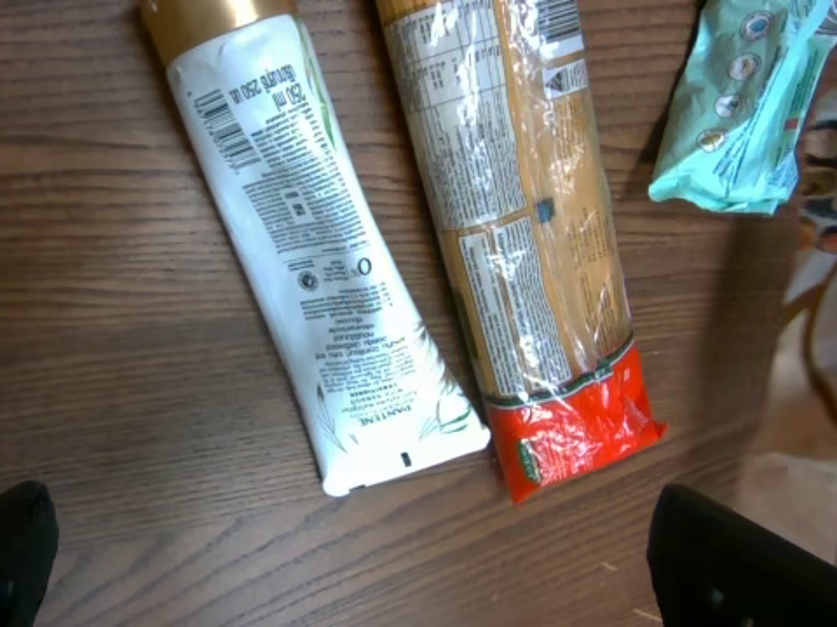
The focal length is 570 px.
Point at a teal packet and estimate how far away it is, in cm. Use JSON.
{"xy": [766, 42], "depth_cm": 26.0}
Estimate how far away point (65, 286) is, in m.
0.21
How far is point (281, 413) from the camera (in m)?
0.25
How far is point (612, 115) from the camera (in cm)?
27.3
